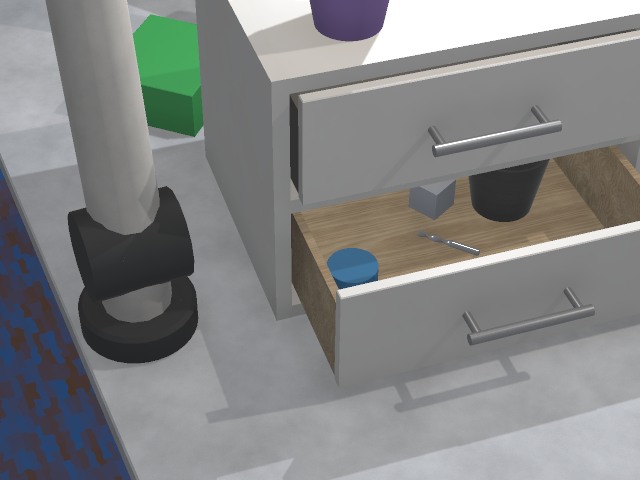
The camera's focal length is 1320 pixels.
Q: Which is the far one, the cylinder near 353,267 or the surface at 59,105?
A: surface at 59,105
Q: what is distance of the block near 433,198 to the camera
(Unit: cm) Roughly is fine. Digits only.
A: 136
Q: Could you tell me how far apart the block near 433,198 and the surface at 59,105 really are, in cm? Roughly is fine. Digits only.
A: 48
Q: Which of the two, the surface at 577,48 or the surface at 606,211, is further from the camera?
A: surface at 606,211
